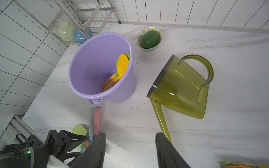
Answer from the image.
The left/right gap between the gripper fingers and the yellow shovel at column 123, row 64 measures 2.8 centimeters to the left.
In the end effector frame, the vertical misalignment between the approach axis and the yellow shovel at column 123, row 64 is 0.3 centimeters up.
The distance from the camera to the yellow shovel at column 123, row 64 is 31.6 centimeters.
